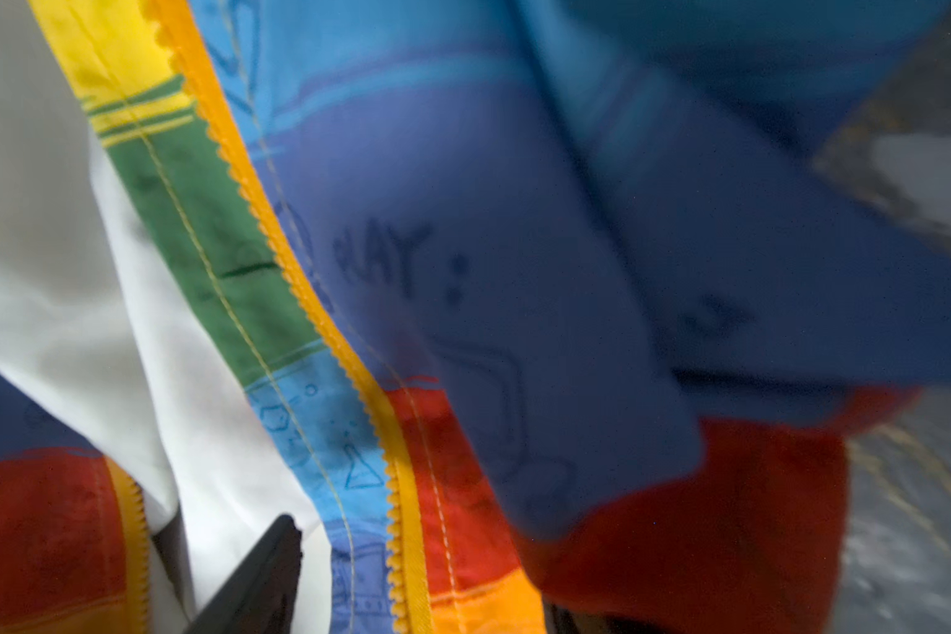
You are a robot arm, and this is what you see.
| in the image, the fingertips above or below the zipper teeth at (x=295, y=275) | below |
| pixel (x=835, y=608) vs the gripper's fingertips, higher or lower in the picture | lower |
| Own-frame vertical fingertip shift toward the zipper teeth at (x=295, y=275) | up |
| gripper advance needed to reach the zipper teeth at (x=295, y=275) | 0.024m |
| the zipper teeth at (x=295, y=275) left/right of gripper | left |
